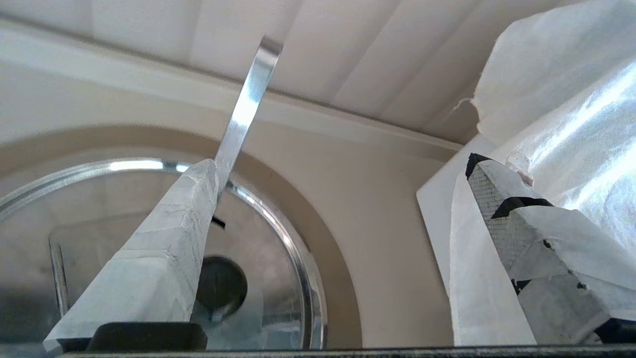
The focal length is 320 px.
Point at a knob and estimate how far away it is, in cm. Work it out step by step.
Position in the image: (223, 286)
Endpoints: (217, 322), (227, 258)
Size in pixels = sqrt((227 - 217)^2 + (322 - 258)^2) = 65 px
Real size: about 4.4 cm
Distance from the camera = focal length * real size / size in pixels = 320 * 4.4 / 65 = 21.7 cm
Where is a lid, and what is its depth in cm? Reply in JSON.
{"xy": [268, 268], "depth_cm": 26.1}
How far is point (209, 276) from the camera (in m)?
0.226
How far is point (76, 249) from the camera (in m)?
0.206
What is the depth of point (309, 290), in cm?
26.6
